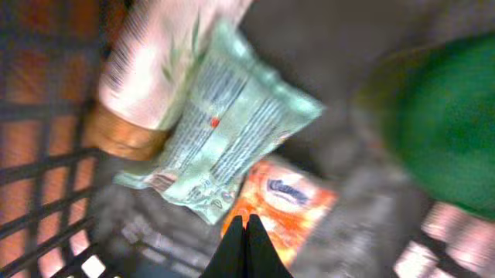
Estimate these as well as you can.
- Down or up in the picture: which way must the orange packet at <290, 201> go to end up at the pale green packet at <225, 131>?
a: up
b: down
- a
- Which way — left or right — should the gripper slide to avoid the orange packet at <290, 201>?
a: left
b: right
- a
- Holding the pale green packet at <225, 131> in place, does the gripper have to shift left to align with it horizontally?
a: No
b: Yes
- b
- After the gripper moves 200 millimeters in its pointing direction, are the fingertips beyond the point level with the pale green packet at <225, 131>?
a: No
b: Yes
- b
